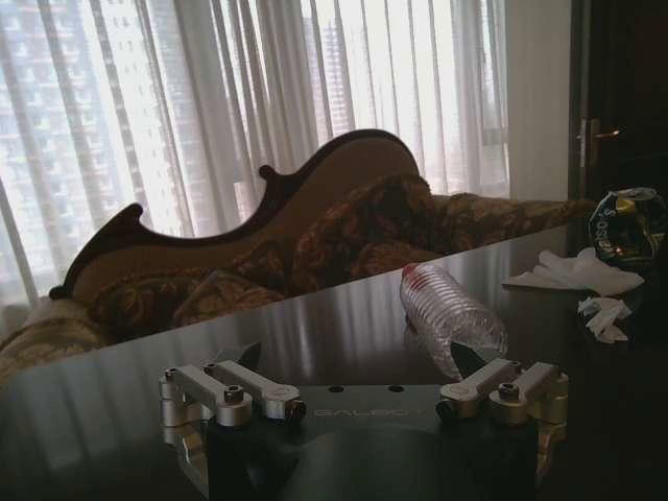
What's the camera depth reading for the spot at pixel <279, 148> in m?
2.41

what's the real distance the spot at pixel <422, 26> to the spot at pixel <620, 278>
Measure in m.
2.73

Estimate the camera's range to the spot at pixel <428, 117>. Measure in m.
2.83

